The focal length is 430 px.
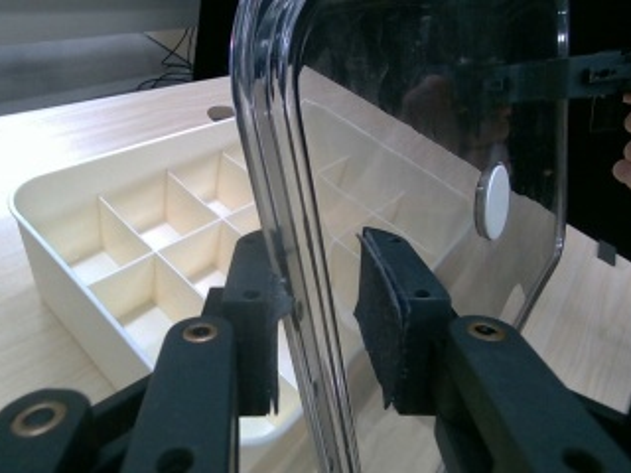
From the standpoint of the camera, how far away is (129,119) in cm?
43.9

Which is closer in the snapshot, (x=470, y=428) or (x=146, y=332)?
(x=470, y=428)

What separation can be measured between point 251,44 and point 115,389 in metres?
0.229

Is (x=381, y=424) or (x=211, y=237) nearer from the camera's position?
(x=381, y=424)

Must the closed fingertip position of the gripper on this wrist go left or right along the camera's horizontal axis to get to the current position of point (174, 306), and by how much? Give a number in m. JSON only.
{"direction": "left", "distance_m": 0.091}

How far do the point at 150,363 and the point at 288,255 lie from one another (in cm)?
12.7

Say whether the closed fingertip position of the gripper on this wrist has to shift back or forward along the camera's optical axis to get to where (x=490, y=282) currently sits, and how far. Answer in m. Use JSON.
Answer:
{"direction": "forward", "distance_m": 0.118}

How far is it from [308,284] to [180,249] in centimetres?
21.1

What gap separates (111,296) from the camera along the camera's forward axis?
248mm

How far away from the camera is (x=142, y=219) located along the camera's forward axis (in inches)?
12.61

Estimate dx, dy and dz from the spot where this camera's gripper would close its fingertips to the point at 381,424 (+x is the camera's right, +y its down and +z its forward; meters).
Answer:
(0.023, 0.057, 0.035)

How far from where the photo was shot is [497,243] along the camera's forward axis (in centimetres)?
24.1

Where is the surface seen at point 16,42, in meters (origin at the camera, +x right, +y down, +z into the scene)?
(-0.943, -0.615, 1.264)

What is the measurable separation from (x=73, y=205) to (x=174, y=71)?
6.090ft

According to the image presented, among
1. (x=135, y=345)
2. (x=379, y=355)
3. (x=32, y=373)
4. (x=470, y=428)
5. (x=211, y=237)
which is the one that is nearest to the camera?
(x=470, y=428)

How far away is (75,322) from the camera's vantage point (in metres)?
0.230

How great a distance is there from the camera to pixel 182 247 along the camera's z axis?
27.8 cm

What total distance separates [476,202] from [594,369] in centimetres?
25.2

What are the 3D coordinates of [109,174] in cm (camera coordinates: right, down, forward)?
(-13.8, -4.2, 27.5)

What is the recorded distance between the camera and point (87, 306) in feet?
0.656

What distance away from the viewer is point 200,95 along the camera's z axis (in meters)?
0.523

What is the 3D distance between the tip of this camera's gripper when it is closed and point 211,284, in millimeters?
216

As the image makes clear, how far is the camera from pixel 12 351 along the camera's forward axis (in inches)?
9.17

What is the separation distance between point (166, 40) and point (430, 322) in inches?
86.08

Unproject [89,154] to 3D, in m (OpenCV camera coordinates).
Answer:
(-0.210, -0.076, 0.380)

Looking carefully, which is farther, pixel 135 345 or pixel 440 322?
pixel 135 345

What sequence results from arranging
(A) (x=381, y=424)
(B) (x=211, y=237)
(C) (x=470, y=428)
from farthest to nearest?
1. (B) (x=211, y=237)
2. (A) (x=381, y=424)
3. (C) (x=470, y=428)
